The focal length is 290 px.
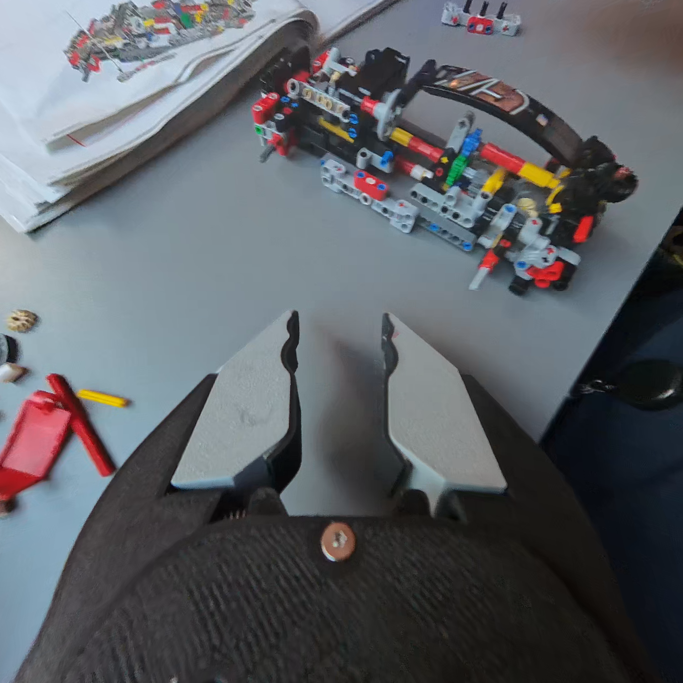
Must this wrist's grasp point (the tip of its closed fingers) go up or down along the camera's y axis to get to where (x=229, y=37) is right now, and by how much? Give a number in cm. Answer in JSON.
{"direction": "up", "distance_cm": 21.3}

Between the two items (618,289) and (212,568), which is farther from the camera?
(618,289)

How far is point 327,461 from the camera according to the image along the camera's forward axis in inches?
5.73

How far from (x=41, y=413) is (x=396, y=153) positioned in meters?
0.247

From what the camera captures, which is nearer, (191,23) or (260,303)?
(260,303)

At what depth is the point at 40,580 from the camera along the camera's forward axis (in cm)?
12.4

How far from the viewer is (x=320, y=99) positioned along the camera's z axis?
0.576 feet

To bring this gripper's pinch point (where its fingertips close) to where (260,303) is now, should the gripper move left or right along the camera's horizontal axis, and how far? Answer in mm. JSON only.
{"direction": "left", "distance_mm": 48}

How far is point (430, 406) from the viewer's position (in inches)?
3.20

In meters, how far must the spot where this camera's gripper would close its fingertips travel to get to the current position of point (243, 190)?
0.122

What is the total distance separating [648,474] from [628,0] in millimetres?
477

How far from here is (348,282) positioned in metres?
0.180

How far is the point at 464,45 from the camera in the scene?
0.265 m

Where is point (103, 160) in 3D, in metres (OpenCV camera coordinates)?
(-0.152, -0.116, 0.183)

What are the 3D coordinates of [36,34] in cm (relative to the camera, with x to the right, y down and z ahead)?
(-23.5, -23.6, 22.0)

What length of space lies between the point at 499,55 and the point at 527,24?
0.209 ft

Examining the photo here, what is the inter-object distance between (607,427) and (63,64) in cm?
45.9

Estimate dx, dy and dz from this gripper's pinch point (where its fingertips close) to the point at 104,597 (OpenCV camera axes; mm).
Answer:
(-38, 56, -106)

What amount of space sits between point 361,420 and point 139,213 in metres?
0.194

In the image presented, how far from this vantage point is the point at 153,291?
0.171 meters

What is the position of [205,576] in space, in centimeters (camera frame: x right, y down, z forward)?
(-2.2, 3.7, 4.6)

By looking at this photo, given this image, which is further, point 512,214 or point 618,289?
point 618,289

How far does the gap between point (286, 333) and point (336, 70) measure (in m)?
0.178

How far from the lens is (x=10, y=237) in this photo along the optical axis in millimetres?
178

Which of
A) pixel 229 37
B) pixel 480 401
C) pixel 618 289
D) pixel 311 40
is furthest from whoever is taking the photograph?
pixel 311 40

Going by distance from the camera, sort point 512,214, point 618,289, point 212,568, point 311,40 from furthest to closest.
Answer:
point 311,40 → point 618,289 → point 512,214 → point 212,568

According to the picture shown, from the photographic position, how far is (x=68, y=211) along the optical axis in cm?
18.6
